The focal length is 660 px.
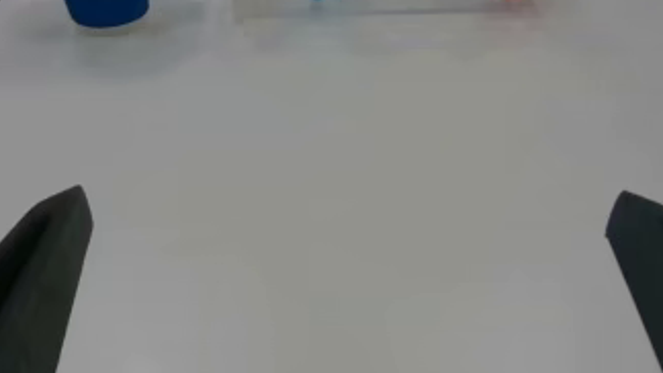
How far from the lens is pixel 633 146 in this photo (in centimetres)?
38.8

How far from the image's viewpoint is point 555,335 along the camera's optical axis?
0.280 metres

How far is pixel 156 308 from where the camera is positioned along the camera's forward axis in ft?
0.943

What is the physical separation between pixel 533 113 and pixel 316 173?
144 mm

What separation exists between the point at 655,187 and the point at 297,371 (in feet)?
0.721

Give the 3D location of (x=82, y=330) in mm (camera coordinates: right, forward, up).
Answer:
(-108, 277, -62)

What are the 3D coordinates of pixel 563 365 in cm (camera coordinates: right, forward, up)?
(9.4, 26.8, -7.3)

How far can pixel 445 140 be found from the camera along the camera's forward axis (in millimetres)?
390

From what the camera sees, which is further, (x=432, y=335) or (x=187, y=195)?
(x=187, y=195)

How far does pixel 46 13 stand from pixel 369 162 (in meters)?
0.309

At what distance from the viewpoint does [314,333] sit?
27.9 centimetres

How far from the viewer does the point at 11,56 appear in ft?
1.521

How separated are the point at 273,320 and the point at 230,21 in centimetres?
29.1

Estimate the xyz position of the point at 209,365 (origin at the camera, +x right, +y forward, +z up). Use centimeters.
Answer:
(-5.0, 26.4, -7.3)

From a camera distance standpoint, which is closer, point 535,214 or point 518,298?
point 518,298

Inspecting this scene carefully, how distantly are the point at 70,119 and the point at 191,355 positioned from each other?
203 mm

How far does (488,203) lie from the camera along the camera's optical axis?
0.347 meters

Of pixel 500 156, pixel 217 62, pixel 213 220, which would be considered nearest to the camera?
pixel 213 220

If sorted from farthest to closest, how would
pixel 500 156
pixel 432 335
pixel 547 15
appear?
1. pixel 547 15
2. pixel 500 156
3. pixel 432 335

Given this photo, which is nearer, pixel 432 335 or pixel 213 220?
pixel 432 335

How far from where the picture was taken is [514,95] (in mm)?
429

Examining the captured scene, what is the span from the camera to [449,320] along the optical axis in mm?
285

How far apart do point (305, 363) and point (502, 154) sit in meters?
0.179
